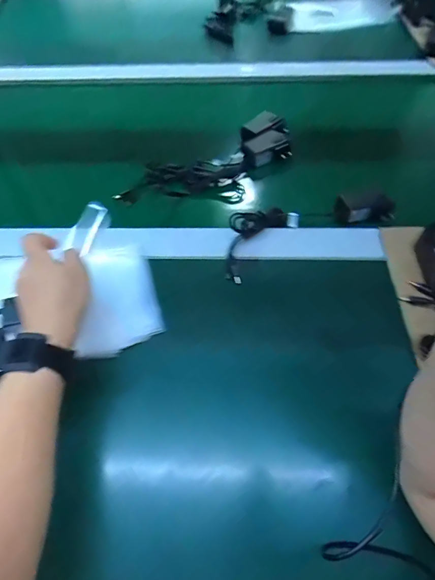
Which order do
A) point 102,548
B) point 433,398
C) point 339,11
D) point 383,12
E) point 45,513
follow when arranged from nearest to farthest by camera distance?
point 433,398 < point 45,513 < point 102,548 < point 383,12 < point 339,11

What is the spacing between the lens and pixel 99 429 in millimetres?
430

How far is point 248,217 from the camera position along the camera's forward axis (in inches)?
18.06

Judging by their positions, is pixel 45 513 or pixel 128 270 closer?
pixel 45 513

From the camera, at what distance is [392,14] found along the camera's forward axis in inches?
33.43

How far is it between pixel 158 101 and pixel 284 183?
1.510 feet

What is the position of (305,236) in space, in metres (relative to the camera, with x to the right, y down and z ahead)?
(0.117, -0.071, 0.475)

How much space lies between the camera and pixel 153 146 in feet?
3.498

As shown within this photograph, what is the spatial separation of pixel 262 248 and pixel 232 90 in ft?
1.966

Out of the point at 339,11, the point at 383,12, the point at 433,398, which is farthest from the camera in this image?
the point at 339,11

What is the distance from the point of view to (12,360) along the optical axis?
0.984 ft

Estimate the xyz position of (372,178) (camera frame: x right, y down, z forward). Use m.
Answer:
(0.255, -0.185, 0.586)

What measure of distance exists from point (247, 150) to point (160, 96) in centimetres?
55.2

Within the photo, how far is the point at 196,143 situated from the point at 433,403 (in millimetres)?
933

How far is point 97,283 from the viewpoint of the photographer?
469mm

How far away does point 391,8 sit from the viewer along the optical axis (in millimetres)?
858

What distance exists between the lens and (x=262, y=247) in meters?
0.471

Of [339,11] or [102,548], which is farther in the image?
[339,11]

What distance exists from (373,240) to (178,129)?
0.745m

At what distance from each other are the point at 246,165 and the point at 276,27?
1.690 feet

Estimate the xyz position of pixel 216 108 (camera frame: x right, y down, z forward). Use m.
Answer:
(-0.002, -0.470, 0.918)

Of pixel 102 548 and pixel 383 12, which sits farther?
pixel 383 12

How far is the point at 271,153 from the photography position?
562mm
